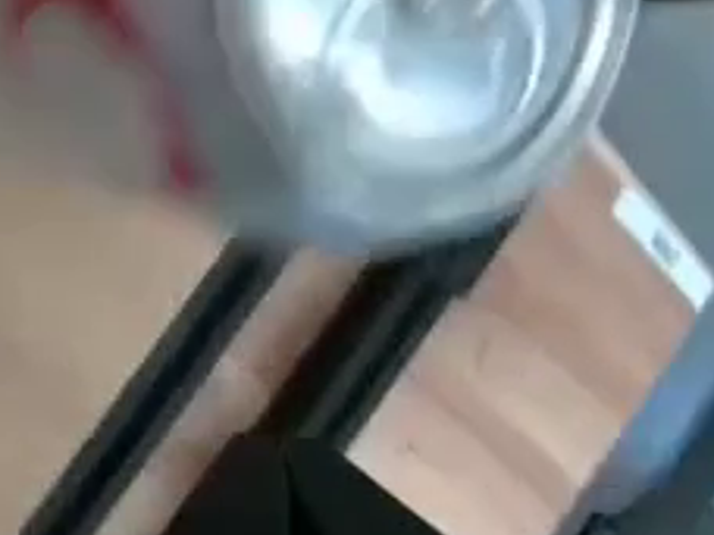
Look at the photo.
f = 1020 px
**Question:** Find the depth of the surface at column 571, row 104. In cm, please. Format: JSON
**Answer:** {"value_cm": 12.7}

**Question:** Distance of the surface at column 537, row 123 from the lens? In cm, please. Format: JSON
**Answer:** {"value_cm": 12.5}

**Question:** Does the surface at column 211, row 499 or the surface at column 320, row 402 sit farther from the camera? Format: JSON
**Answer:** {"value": "surface at column 320, row 402"}

